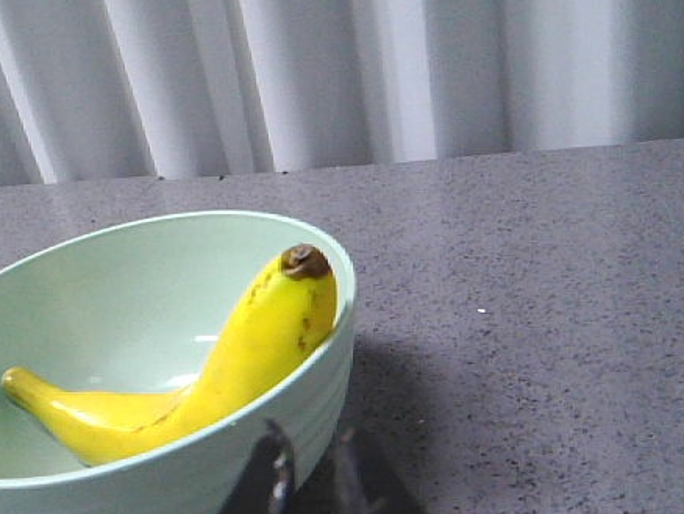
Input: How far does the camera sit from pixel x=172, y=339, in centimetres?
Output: about 40.9 cm
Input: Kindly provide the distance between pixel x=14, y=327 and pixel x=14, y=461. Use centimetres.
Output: about 7.0 cm
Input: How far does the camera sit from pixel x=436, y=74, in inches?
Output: about 26.3 in
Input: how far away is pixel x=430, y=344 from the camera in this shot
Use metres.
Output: about 0.433 m
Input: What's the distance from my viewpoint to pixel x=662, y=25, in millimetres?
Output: about 618 mm
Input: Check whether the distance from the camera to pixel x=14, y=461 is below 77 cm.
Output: yes
